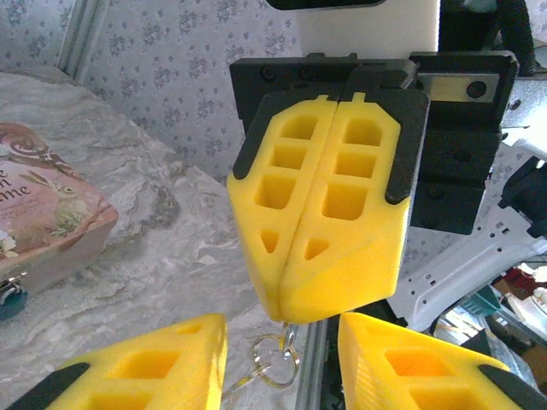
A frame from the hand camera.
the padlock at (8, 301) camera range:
299 millimeters.
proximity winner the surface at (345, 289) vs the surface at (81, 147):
The surface at (345, 289).
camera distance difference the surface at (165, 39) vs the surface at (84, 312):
332 millimeters.
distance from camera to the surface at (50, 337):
332 millimeters.
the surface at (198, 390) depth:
65 millimeters.
